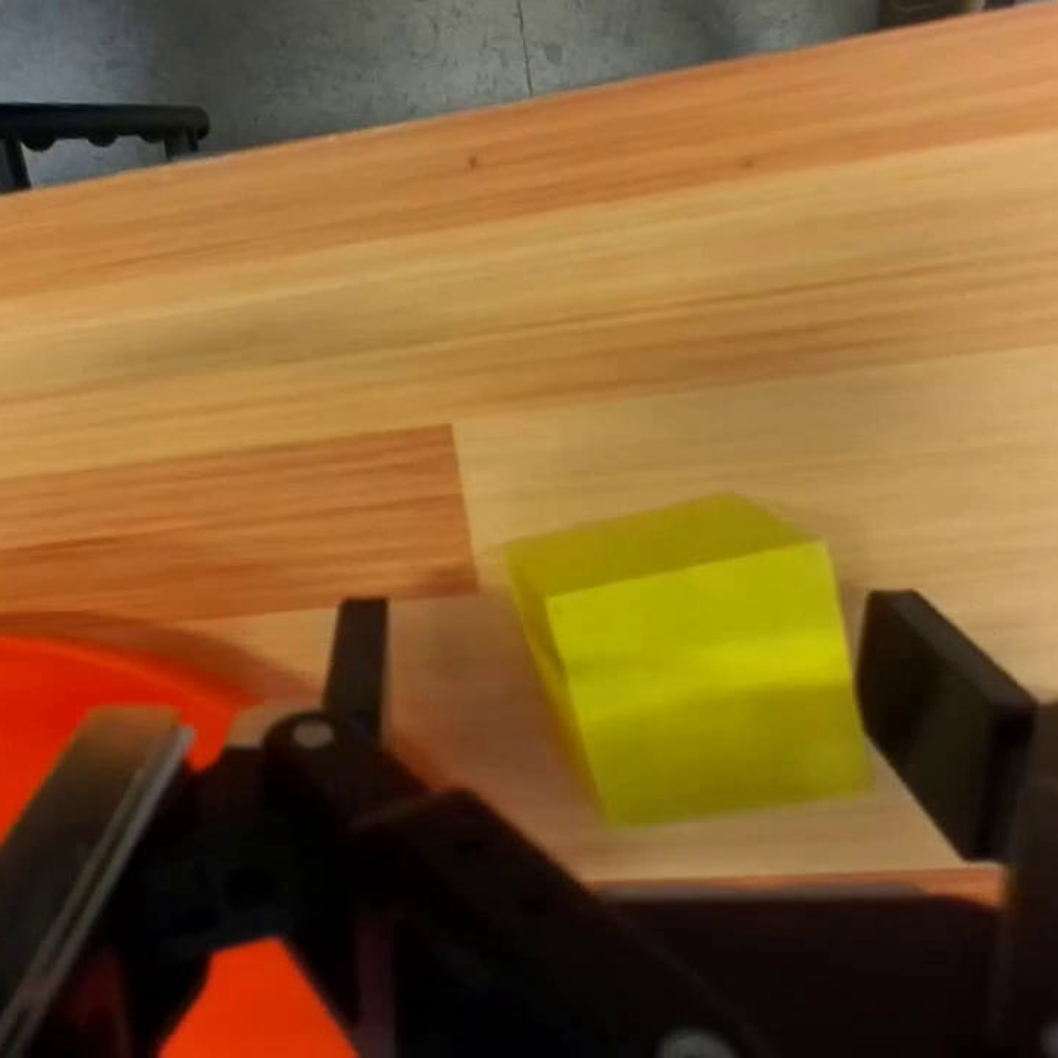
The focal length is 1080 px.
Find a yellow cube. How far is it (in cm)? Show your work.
Pixel: (678, 597)
Opposite edges: (657, 510), (721, 811)
Apparent span = √((721 − 657)² + (811 − 510)²) = 308 px
True span ≈ 4.7 cm
Distance = focal length × true span / apparent span = 1080 × 4.7 / 308 = 16.5 cm
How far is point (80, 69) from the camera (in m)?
0.776
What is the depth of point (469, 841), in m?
0.093
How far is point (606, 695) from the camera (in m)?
0.157
